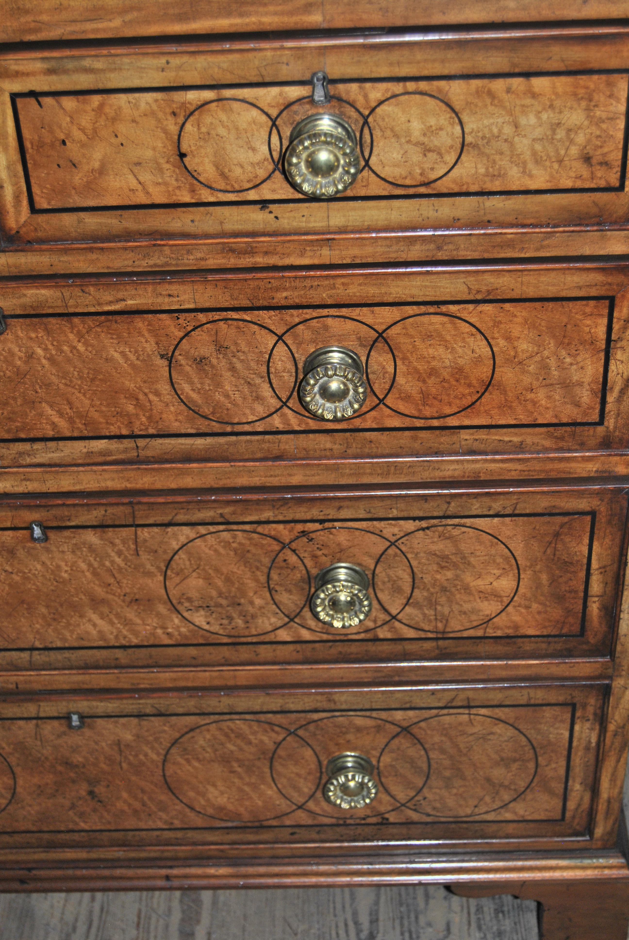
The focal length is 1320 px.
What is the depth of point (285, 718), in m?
1.012
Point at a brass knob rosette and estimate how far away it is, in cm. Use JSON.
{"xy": [321, 156], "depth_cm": 77.3}
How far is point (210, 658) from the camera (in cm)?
98.8
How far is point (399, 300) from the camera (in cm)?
85.0
